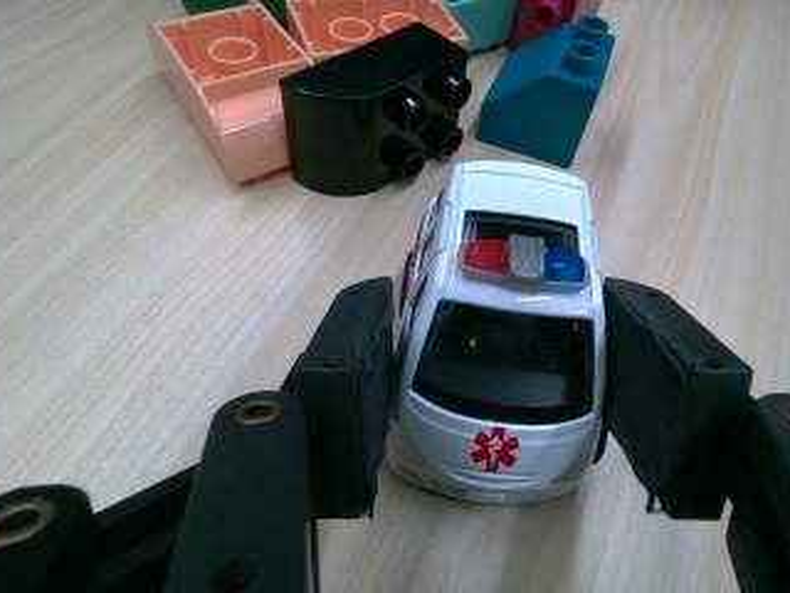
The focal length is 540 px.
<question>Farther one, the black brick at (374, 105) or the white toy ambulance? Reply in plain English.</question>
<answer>Of the pair the black brick at (374, 105) and the white toy ambulance, the one farther out is the black brick.</answer>
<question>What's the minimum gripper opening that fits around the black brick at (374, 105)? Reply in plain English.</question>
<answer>Side to side, the width of the black brick at (374, 105) is about 1.4 inches.</answer>
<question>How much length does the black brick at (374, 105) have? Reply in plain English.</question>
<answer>The physical length of the black brick at (374, 105) comes to roughly 2.0 inches.</answer>
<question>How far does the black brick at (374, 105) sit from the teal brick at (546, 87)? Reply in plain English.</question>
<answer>The actual distance between the teal brick at (546, 87) and the black brick at (374, 105) is close to 2.1 inches.</answer>
